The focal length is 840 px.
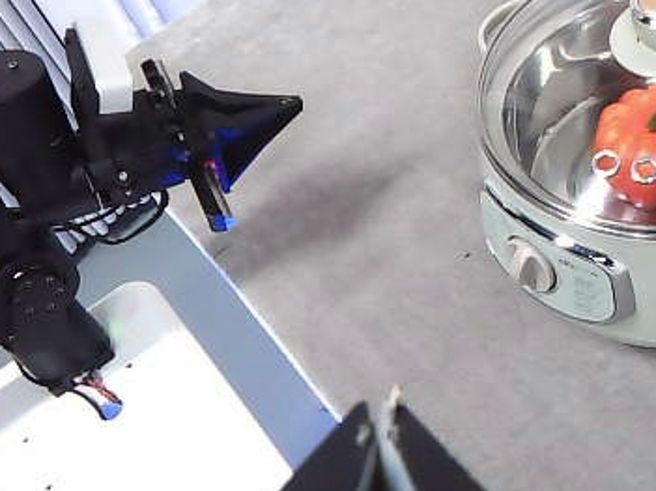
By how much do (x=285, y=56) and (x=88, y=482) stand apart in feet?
1.45

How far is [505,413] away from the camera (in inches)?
21.51

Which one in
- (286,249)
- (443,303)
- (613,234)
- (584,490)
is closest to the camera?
(613,234)

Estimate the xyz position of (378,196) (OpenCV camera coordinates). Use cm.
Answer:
(4.2, -4.0, 69.3)

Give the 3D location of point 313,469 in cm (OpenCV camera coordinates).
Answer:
(-0.2, 2.7, 10.3)

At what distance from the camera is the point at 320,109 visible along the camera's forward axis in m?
0.78

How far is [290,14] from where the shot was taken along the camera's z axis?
878mm

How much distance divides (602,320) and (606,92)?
190mm

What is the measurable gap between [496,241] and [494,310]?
0.246 ft

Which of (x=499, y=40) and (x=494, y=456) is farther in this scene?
(x=499, y=40)

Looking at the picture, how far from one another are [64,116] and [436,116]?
0.34 meters

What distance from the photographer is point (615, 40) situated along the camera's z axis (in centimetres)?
48.7

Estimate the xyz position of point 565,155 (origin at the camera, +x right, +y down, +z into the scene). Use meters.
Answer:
(0.172, -0.065, 0.602)

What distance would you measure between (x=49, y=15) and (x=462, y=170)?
1078 millimetres

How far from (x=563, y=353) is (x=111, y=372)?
342 mm

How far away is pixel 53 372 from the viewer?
0.64 meters

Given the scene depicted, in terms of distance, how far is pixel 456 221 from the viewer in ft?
2.15

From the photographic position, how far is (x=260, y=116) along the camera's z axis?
1.821 ft

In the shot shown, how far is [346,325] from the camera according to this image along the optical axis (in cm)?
62.6

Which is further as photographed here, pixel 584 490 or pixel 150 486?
pixel 150 486

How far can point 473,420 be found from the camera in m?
0.55

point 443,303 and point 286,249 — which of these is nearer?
point 443,303

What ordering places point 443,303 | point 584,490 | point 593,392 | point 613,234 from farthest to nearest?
point 443,303
point 593,392
point 584,490
point 613,234
